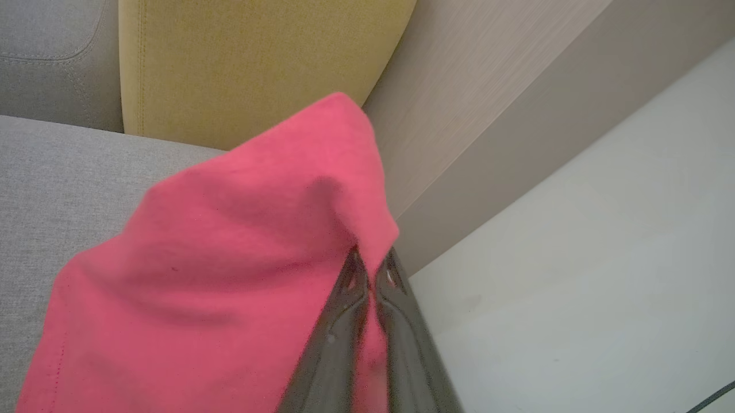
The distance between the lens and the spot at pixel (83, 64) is 35.9 cm.
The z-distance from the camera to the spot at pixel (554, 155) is 32.3 cm.
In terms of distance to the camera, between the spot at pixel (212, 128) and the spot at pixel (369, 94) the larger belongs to the spot at pixel (369, 94).
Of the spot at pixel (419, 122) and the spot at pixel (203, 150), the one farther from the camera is the spot at pixel (419, 122).
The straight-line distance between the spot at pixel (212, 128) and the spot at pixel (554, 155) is 42.7 cm.
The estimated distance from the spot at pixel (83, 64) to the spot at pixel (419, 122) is 44.2 cm.
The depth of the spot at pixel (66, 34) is 35.4 cm.
